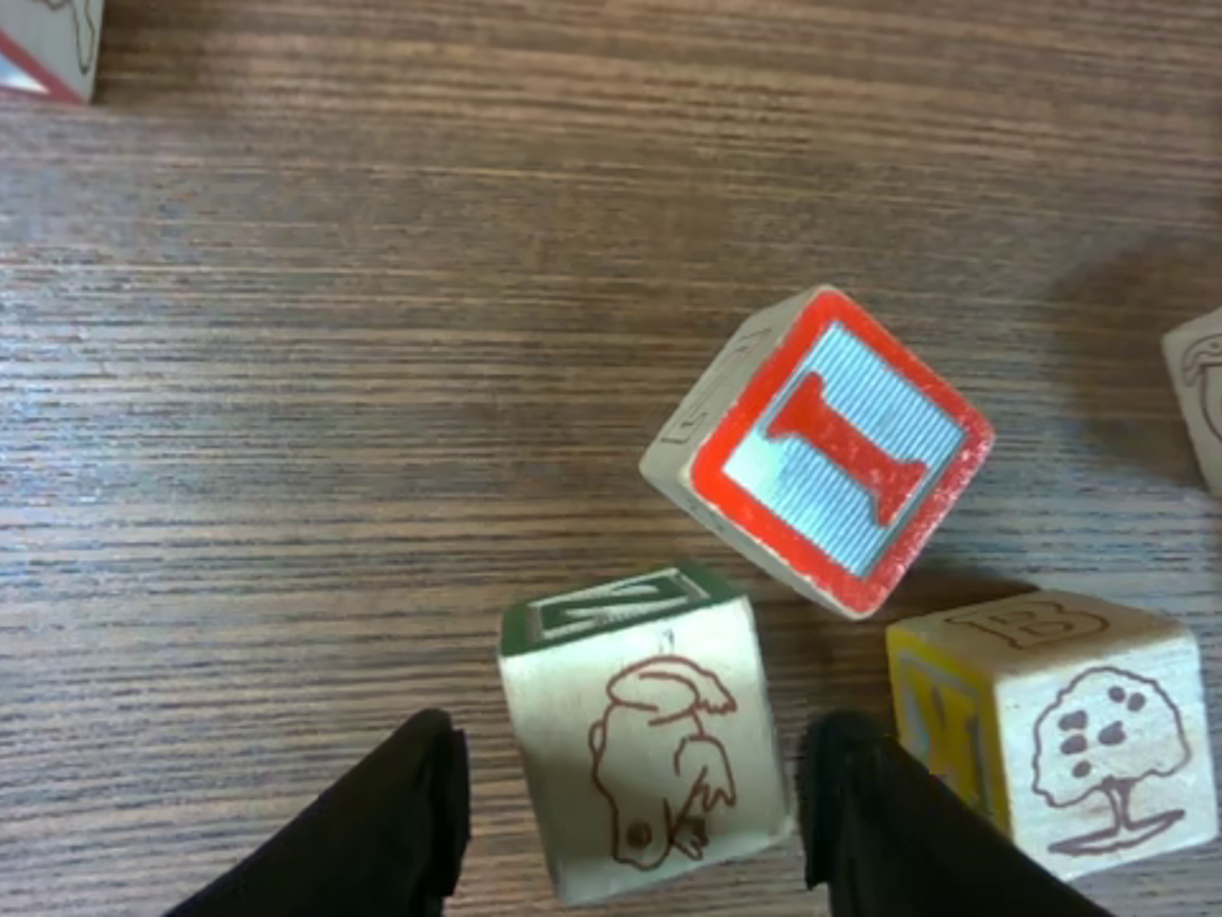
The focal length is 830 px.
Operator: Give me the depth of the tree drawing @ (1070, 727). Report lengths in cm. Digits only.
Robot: 10.5
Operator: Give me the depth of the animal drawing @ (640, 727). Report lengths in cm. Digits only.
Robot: 9.4
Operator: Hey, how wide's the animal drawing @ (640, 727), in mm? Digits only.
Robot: 16
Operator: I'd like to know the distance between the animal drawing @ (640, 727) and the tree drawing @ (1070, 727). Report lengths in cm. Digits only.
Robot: 5.6
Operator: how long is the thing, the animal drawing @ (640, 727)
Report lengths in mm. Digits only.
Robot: 24
